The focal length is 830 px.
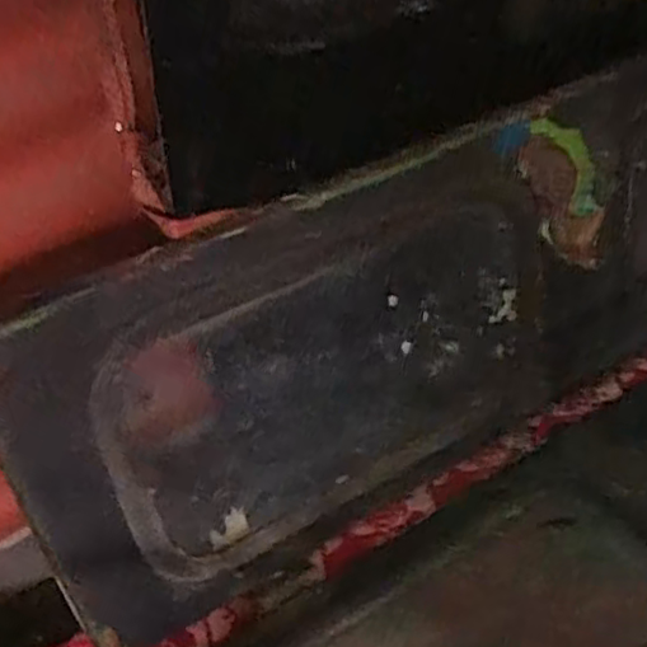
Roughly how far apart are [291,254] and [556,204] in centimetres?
31.7

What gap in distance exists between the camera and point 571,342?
99.6 centimetres

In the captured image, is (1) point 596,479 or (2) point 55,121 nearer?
(2) point 55,121

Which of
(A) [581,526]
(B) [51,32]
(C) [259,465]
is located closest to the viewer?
(B) [51,32]

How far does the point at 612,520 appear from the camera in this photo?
33.04 inches

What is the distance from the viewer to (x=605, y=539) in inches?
32.46

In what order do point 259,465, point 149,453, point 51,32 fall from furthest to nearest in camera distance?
point 259,465 > point 149,453 > point 51,32

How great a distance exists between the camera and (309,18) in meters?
0.681

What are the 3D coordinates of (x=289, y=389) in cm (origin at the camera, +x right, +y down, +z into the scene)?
(-3.0, 6.1, 74.0)

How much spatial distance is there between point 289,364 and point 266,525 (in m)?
0.161

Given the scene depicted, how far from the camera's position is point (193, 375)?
2.247ft

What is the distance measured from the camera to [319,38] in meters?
0.691

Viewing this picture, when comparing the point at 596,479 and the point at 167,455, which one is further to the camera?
the point at 596,479

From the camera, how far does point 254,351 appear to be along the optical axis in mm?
707

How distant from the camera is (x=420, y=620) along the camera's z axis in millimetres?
755

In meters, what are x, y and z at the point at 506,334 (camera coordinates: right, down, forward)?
(0.193, 0.014, 0.870)

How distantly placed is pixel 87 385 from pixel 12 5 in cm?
27.0

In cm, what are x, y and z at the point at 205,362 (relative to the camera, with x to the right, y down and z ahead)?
(-9.7, 3.4, 68.6)

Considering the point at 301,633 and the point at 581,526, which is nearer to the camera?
the point at 301,633

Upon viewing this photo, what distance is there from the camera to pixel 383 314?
2.524 ft

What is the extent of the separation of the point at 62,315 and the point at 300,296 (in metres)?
0.200

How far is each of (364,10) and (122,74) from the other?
0.621 ft

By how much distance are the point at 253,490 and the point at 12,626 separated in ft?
1.196
